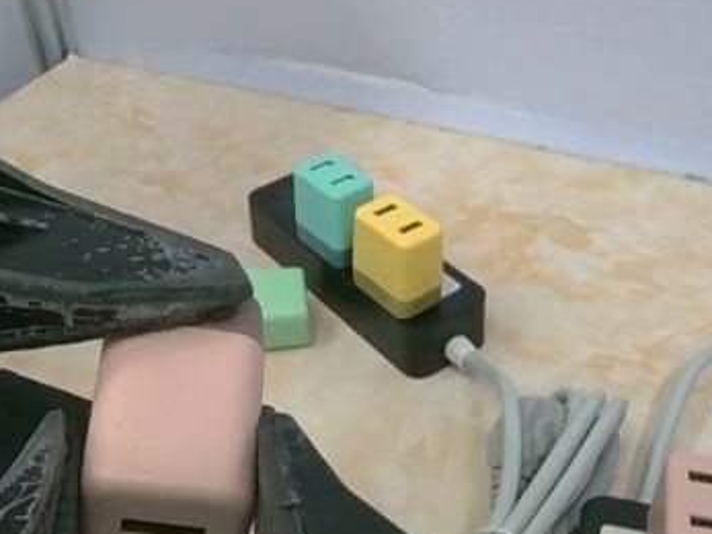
Query: quick check: pixel <706, 132> or pixel <95, 27> closer to cam?
[A] pixel <706, 132> [B] pixel <95, 27>
Result: [A] pixel <706, 132>
Query: Straight-line distance, pixel <372, 85> to pixel <97, 500>?
[A] 38.6 centimetres [B] 57.1 centimetres
Result: [B] 57.1 centimetres
Query: What's the range from the camera to pixel <97, 500>?
[A] 6.0 centimetres [B] 12.0 centimetres [C] 3.0 centimetres [D] 1.5 centimetres
Result: [B] 12.0 centimetres
